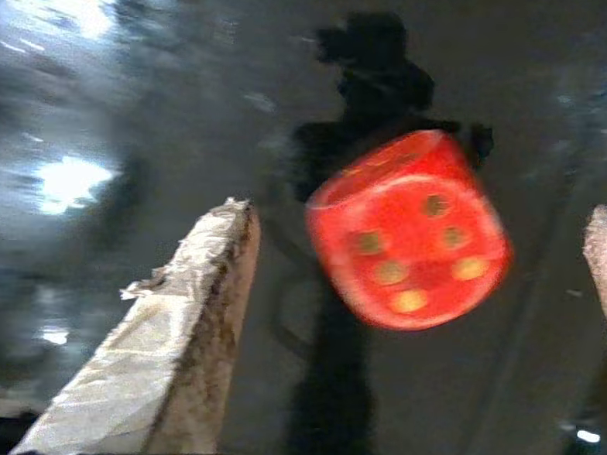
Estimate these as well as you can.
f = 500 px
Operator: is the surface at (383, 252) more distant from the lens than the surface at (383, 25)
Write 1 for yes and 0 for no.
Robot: 0
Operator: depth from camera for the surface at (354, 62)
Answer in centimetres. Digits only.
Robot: 18.5
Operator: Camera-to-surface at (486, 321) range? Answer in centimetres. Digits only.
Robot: 20.6
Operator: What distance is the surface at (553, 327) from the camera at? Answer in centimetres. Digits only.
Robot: 20.2
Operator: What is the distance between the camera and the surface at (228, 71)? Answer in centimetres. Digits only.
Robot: 19.2
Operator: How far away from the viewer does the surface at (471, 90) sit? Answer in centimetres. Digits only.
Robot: 18.2
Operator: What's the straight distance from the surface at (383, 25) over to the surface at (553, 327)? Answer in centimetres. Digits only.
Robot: 14.4
